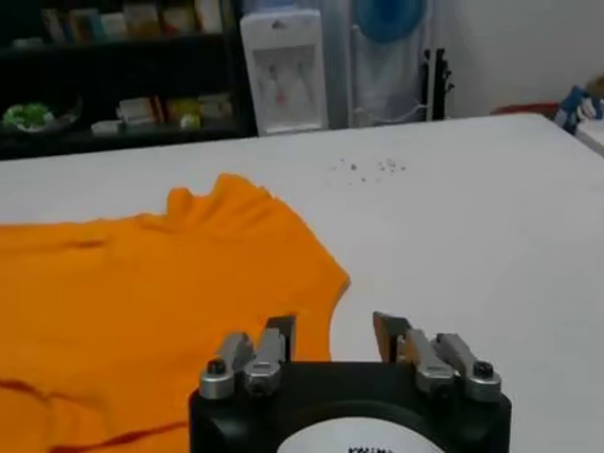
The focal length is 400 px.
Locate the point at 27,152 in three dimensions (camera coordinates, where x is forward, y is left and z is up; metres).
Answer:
(1.998, 1.333, 0.362)

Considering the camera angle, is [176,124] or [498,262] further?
[176,124]

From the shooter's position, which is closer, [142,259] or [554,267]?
[554,267]

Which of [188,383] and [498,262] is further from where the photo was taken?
[498,262]

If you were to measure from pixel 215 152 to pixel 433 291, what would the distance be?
17.86 inches

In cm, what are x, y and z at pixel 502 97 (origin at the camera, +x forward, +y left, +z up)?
(195.7, -99.7, 63.8)

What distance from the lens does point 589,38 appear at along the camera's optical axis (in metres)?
1.794

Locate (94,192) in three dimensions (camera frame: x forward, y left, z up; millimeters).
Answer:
(603, 306, 50)

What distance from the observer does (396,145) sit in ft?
2.055

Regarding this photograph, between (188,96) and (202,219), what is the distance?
168.9cm

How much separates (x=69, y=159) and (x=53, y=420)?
0.559 meters

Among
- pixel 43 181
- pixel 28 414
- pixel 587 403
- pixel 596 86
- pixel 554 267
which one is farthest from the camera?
pixel 596 86

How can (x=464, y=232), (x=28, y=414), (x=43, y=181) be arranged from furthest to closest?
(x=43, y=181) > (x=464, y=232) > (x=28, y=414)

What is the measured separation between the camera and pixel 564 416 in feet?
0.827

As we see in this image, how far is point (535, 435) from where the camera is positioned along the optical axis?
0.245 metres

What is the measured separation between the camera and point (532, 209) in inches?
17.50

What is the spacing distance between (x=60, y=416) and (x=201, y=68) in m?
1.889

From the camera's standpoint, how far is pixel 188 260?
433 millimetres

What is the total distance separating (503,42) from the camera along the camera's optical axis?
1824mm

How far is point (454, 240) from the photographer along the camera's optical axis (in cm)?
41.6

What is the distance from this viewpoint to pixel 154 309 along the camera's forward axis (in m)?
0.376

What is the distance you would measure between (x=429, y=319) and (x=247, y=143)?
47.2 centimetres

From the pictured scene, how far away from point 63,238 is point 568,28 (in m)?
2.177
